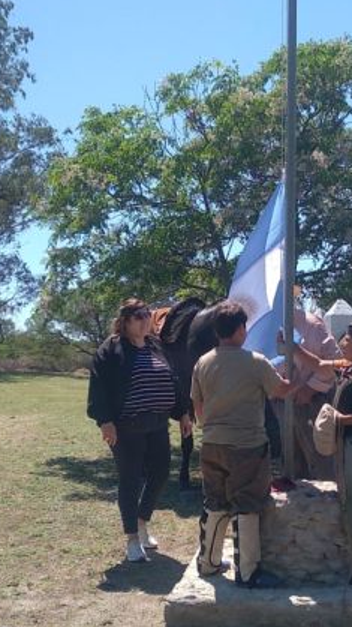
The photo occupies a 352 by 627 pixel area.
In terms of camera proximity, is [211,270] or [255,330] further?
[211,270]

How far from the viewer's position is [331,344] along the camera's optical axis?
6.32 metres

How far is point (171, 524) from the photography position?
7.38 m

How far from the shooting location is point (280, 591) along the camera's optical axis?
4.71 metres

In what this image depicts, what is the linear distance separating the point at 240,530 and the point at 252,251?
6.41ft

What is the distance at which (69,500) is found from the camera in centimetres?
849

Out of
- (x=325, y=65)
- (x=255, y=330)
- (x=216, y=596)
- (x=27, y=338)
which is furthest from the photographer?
(x=27, y=338)

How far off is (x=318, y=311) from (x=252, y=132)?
9.79 feet

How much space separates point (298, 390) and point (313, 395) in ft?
0.42

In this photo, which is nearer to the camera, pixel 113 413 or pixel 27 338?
pixel 113 413

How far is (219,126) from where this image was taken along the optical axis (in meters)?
9.89

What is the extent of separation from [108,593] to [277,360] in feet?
6.37

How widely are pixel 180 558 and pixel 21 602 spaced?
4.40ft

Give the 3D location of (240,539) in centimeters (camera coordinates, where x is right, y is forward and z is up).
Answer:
(35, 487, -122)

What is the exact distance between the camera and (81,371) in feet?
152

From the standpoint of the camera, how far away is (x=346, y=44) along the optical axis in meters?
9.95

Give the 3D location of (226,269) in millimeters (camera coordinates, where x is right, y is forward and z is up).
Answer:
(583, 10452, 501)

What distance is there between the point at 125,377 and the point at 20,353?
1733 inches

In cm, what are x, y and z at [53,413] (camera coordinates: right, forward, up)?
(-253, 1877, -206)

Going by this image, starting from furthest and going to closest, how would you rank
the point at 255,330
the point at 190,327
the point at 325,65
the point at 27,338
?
the point at 27,338, the point at 325,65, the point at 190,327, the point at 255,330

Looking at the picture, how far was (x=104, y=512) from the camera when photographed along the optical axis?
787 cm

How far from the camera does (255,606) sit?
458 centimetres
